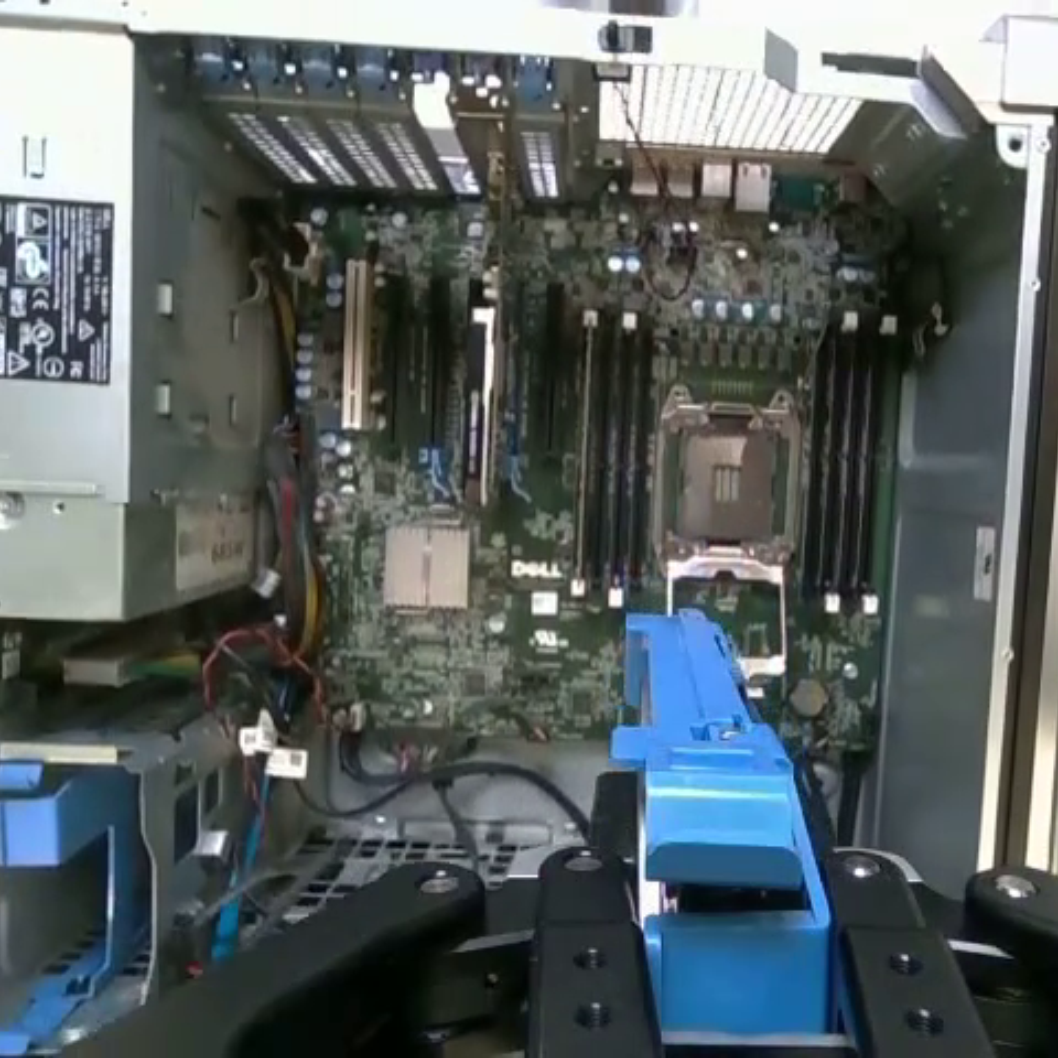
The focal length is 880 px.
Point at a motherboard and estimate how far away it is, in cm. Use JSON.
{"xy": [589, 413], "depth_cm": 46.7}
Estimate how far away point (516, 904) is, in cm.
11.4
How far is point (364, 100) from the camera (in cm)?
34.8
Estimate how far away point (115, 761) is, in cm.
33.2
